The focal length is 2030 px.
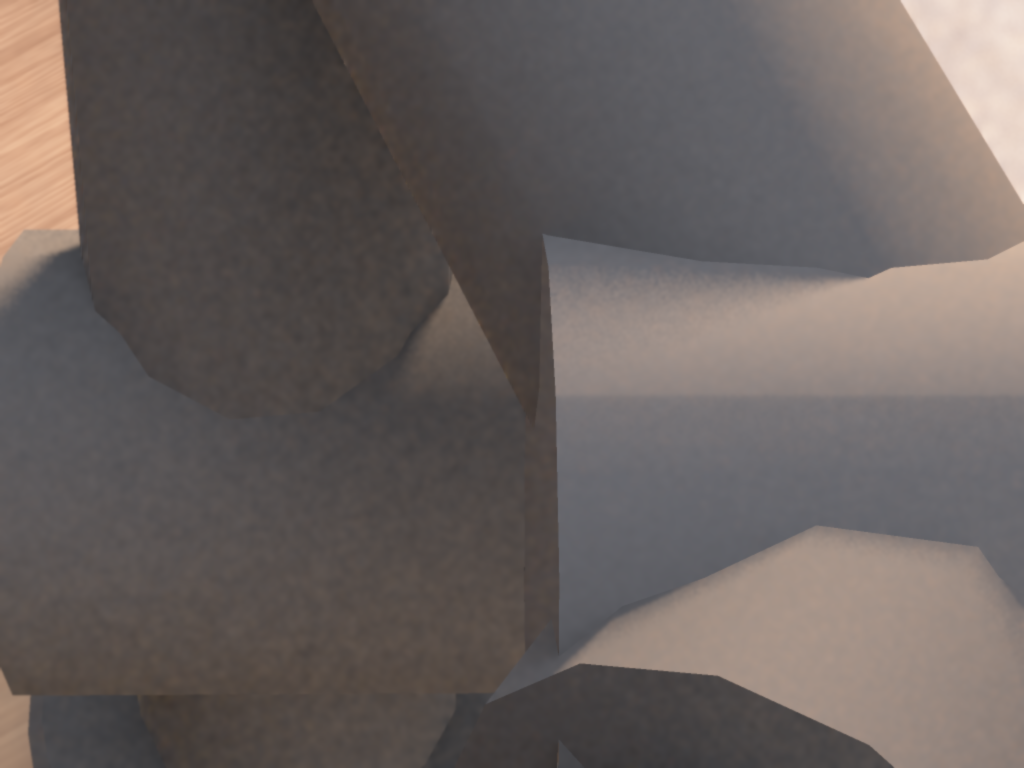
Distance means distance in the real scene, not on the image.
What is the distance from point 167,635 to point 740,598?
0.209m

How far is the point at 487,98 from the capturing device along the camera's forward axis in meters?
0.287

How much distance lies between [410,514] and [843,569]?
181 mm

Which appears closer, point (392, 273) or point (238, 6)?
point (238, 6)

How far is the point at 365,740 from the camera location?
1.559 ft

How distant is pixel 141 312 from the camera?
406 mm

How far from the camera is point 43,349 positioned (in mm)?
413

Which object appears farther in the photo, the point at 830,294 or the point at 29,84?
the point at 29,84

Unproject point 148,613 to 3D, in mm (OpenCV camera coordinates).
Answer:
(-75, 47, 417)

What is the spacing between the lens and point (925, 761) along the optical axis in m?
0.222

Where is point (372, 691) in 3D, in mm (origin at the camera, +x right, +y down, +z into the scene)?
(-30, 67, 442)

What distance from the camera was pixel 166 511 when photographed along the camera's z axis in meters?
0.408

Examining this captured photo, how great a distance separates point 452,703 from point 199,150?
0.182 m

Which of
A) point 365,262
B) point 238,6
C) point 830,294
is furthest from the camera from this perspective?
point 365,262

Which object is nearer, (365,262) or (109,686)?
(365,262)

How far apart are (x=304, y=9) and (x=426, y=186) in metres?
0.080

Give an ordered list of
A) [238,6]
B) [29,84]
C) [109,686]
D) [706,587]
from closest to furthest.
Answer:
1. [706,587]
2. [238,6]
3. [109,686]
4. [29,84]

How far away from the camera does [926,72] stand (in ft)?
0.951

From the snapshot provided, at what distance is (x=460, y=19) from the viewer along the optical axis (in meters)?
0.289

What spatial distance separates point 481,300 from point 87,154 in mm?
130

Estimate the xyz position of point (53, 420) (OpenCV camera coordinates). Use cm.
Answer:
(-9.2, 0.7, 40.8)

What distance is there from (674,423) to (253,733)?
0.244m

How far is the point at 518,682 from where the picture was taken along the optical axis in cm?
24.6
